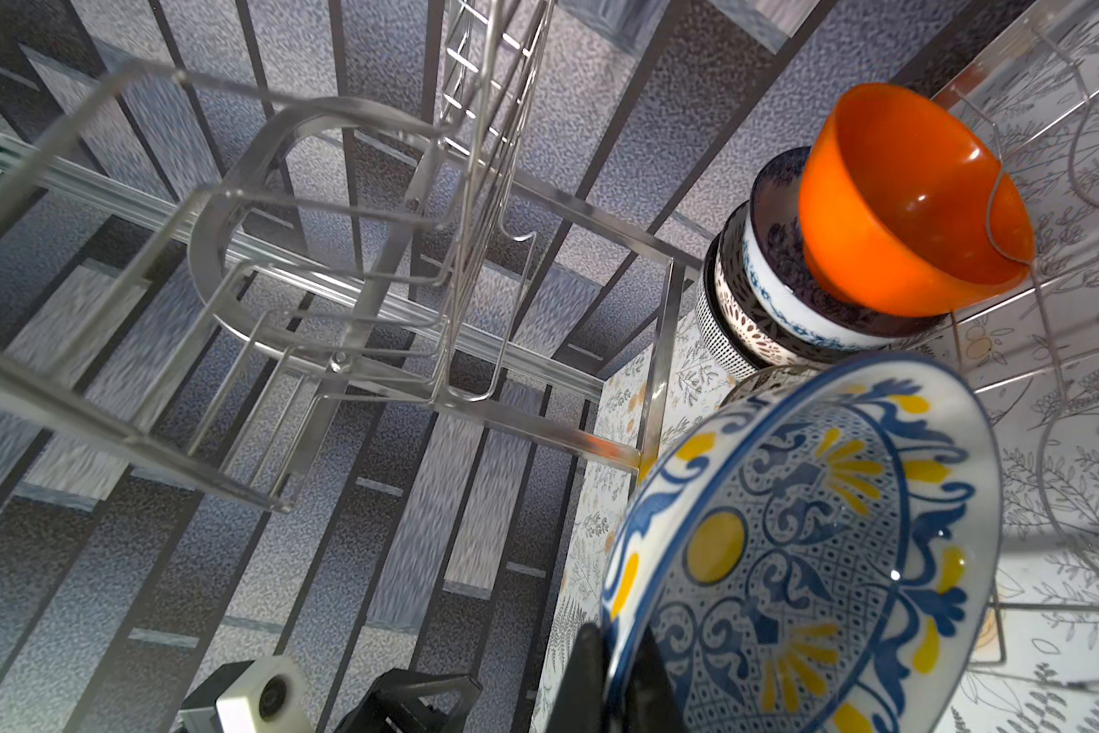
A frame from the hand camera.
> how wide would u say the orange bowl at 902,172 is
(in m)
0.111 m
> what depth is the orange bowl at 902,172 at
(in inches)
9.2 in
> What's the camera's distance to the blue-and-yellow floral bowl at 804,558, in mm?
146 mm
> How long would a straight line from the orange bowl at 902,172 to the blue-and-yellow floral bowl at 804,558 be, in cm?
20.1 cm
